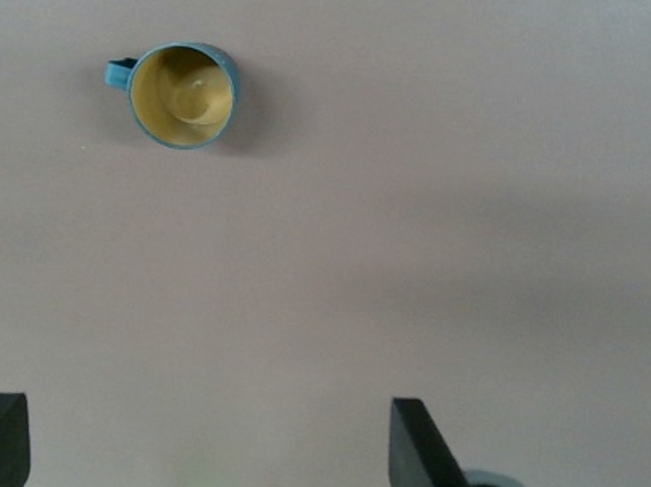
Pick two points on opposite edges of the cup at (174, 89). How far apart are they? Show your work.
Real size ≈ 8.9 cm
Edges: (161, 45), (193, 147)
Size in pixels = √((193 - 161)² + (147 - 45)²) = 107 px
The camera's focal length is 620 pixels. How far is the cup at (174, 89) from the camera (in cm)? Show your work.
Distance = focal length × real size / size in pixels = 620 × 8.9 / 107 = 51.6 cm
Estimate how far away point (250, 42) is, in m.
0.548
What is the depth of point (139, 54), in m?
0.557
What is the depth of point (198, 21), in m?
0.546
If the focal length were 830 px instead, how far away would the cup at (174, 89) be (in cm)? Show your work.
Distance = focal length × real size / size in pixels = 830 × 8.9 / 107 = 69.0 cm
